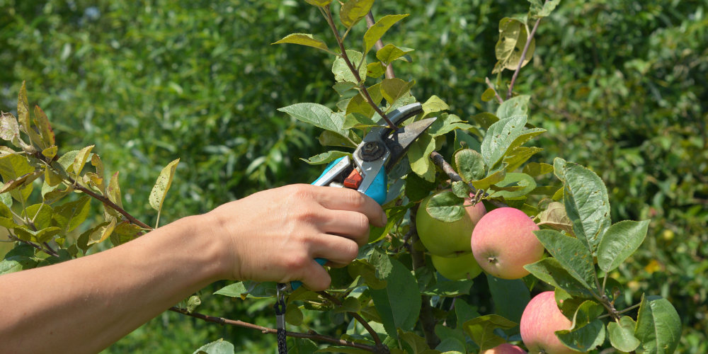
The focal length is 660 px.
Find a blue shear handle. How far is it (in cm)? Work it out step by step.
Pixel: (371, 192)
Edges: (290, 286), (381, 168)
Span in pixels = √((381 - 290)² + (286 - 168)²) = 149 px
Physical span ≈ 13.5 cm
Depth = focal length × physical span / span in pixels = 660 × 13.5 / 149 = 59.8 cm
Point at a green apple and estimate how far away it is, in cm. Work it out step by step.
Pixel: (447, 231)
Edges: (418, 234), (486, 213)
Span in pixels = √((486 - 418)² + (234 - 213)²) = 71 px
Physical span ≈ 6.6 cm
Depth = focal length × physical span / span in pixels = 660 × 6.6 / 71 = 61.4 cm
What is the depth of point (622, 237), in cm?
51.7
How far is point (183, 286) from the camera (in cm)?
51.9
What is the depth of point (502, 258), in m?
0.556
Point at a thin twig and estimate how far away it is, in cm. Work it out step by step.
Pixel: (355, 70)
Edges: (324, 8), (394, 129)
Span in pixels = √((394 - 324)² + (129 - 8)²) = 140 px
Physical span ≈ 11.4 cm
Depth = focal length × physical span / span in pixels = 660 × 11.4 / 140 = 53.7 cm
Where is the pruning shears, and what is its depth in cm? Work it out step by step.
Pixel: (374, 159)
Edges: (290, 285), (422, 105)
Span in pixels = √((422 - 290)² + (285 - 105)²) = 223 px
Physical span ≈ 20.4 cm
Depth = focal length × physical span / span in pixels = 660 × 20.4 / 223 = 60.4 cm
